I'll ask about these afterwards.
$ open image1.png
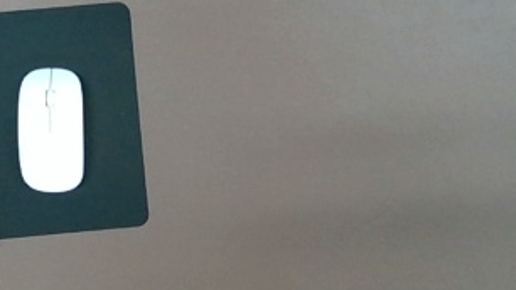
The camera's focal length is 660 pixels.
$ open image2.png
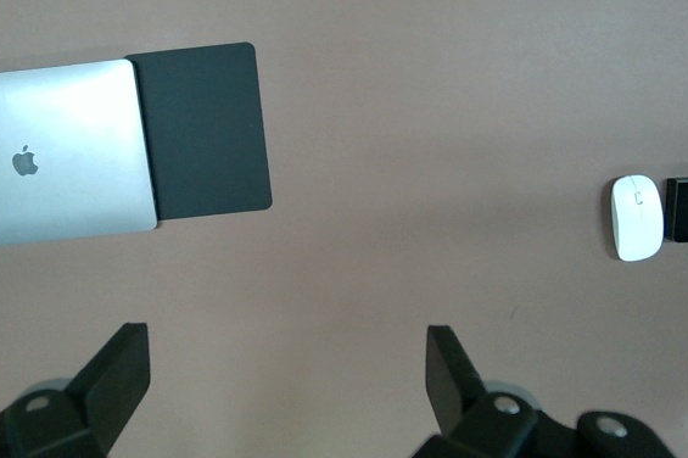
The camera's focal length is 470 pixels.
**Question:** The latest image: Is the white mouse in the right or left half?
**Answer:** Right.

